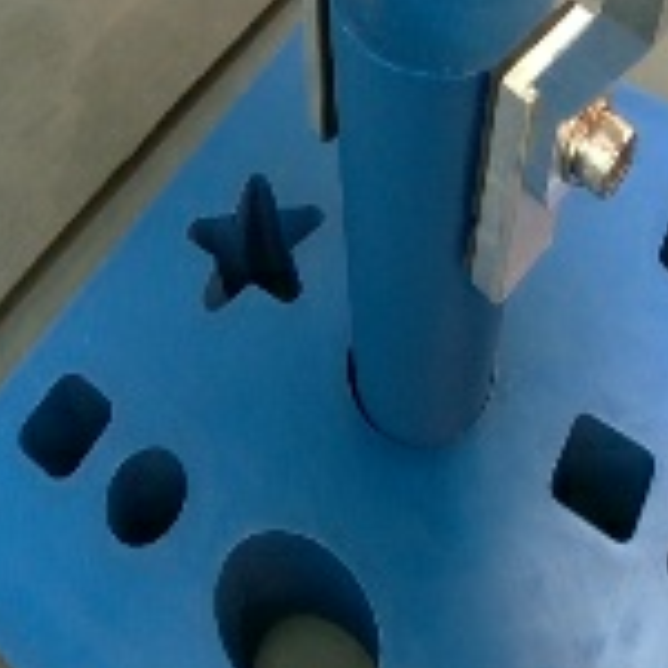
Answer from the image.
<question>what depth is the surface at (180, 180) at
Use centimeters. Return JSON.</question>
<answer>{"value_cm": 25.3}</answer>
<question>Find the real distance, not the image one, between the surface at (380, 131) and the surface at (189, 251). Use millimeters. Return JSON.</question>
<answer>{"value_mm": 126}</answer>
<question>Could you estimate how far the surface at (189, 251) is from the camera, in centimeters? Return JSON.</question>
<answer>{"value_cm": 23.6}</answer>
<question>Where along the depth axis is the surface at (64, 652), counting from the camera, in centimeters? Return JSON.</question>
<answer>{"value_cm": 18.0}</answer>
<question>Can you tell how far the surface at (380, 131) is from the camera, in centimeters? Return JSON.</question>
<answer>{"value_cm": 12.4}</answer>
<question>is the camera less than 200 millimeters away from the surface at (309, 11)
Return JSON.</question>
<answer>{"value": true}</answer>
